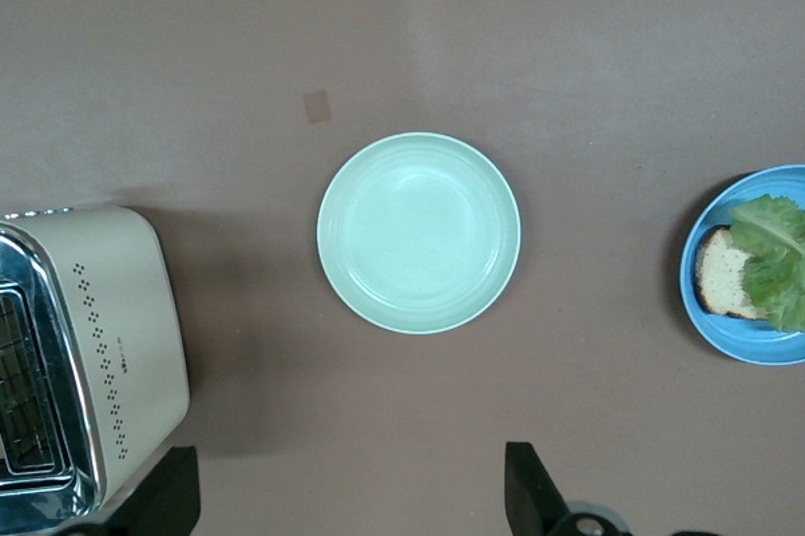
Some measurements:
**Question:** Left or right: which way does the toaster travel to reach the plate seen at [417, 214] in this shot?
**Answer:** right

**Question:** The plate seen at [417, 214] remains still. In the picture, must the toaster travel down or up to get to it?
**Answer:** up

